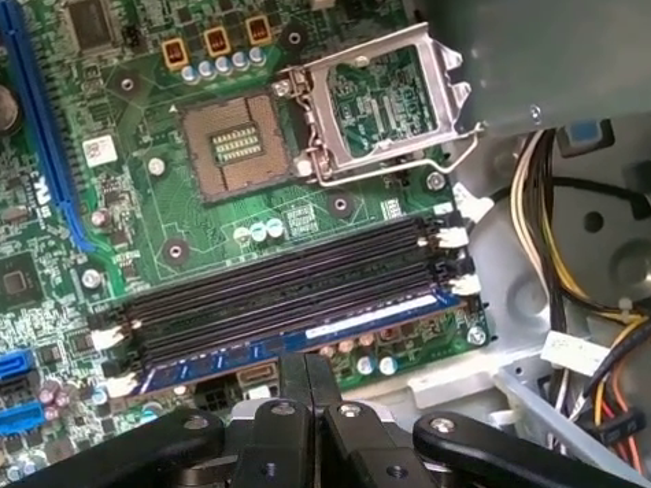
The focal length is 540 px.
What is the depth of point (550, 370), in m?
0.250
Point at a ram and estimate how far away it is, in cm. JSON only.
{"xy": [293, 339], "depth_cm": 22.0}
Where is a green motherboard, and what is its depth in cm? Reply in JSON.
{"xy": [144, 74], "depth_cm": 23.4}
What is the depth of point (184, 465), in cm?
10.2
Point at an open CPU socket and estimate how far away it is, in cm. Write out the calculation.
Position in the image: (232, 143)
Edges: (222, 100), (249, 191)
Apparent size = sqrt((249 - 222)^2 + (191 - 100)^2) = 95 px
Physical size: about 4.1 cm
Depth = focal length * physical size / apparent size = 540 * 4.1 / 95 = 23.3 cm
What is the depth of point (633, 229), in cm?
25.3
